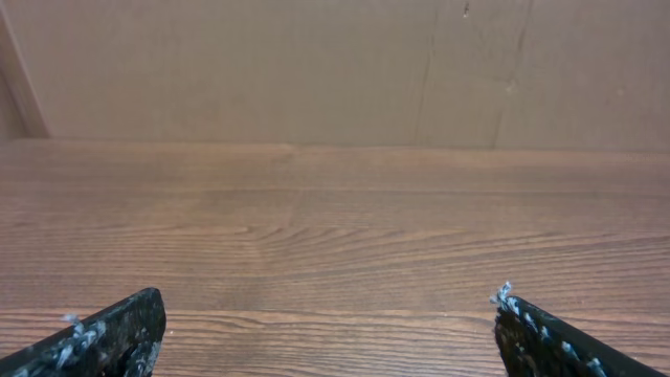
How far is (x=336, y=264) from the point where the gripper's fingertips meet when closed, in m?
0.261

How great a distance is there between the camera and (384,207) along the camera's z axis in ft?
1.460

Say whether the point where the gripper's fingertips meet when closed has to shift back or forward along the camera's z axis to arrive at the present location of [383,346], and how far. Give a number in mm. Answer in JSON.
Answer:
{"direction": "forward", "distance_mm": 176}

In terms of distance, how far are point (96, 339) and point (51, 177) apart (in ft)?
1.861

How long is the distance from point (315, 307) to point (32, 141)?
637 millimetres

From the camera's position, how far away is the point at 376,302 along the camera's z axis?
0.310 m

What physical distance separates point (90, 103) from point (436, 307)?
64.4 cm

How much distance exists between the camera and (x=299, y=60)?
21.80 inches

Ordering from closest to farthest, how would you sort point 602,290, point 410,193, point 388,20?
point 602,290
point 410,193
point 388,20

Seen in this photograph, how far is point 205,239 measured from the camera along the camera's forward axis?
0.381 m

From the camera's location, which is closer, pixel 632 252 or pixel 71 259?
pixel 71 259

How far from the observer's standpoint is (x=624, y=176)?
0.540 metres

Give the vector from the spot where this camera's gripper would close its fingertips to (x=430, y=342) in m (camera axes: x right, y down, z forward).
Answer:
(0.077, 0.091, 0.179)

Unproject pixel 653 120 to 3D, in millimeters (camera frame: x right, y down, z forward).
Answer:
(571, -122, 606)

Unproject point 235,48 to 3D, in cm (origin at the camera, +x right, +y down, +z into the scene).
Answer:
(-16.3, -22.6, 54.6)

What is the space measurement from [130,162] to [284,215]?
29.8cm

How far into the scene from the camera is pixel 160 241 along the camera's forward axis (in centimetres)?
37.5

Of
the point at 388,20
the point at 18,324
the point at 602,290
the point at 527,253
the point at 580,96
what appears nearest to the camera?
the point at 18,324

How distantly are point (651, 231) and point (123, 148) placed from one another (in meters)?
0.787

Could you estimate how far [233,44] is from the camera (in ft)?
1.779

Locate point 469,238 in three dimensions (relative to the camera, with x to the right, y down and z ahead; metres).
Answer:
(0.155, 0.057, 0.394)

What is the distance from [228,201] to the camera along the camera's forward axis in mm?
449

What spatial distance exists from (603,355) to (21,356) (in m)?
0.104

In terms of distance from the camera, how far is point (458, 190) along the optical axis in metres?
0.491

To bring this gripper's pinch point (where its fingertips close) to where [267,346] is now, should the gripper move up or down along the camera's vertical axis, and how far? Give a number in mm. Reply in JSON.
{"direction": "down", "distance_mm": 91}

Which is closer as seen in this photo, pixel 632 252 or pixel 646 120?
pixel 632 252

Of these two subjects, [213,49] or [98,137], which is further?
[98,137]
